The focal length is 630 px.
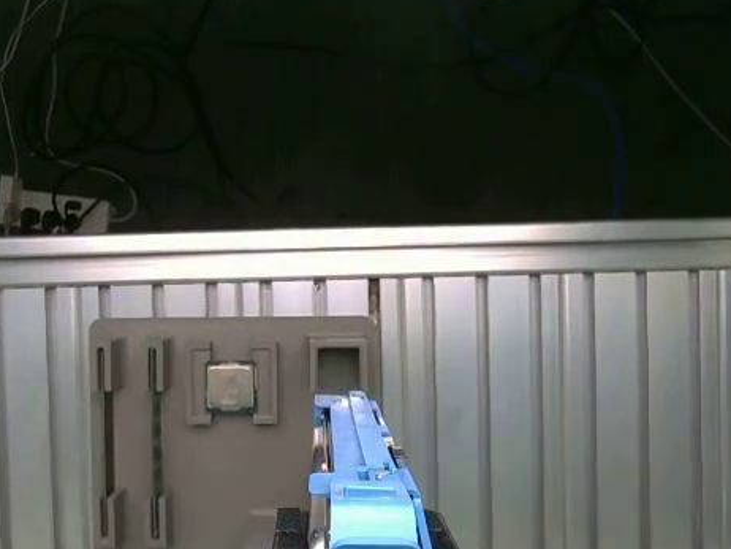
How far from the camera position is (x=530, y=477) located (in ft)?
1.55

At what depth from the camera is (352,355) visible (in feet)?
1.49

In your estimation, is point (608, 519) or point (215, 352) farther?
point (608, 519)

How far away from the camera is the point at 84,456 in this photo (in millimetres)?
449

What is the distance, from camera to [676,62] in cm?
135.7

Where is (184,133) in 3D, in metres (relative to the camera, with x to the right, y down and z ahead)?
(-0.375, -0.291, 1.278)

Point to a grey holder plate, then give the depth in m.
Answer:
(136, 445), 0.441 m

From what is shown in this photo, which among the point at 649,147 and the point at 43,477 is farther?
the point at 649,147

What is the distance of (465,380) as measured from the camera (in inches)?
18.47

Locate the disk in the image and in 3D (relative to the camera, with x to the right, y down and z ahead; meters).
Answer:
(356,459), at (-0.002, 0.050, 0.166)

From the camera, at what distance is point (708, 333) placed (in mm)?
484

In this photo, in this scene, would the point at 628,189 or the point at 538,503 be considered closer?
the point at 538,503

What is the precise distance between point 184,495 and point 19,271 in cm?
20.6

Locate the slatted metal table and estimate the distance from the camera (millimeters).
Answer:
[609, 429], 477 millimeters

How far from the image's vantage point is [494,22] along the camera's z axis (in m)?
1.33

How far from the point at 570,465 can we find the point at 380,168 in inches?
36.09

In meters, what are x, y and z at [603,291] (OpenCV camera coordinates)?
(0.177, 0.013, 0.478)

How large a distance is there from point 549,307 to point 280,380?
206 millimetres

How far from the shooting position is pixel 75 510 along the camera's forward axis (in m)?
0.45

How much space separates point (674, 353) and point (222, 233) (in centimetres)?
35.0
